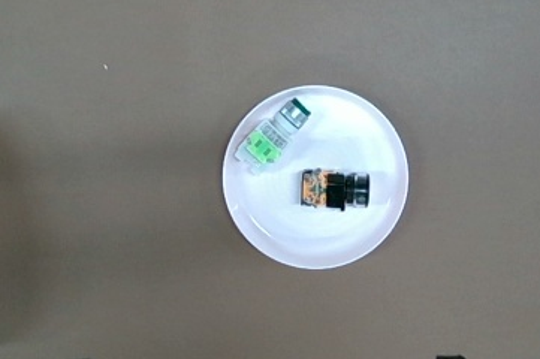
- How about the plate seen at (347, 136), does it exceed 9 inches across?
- no
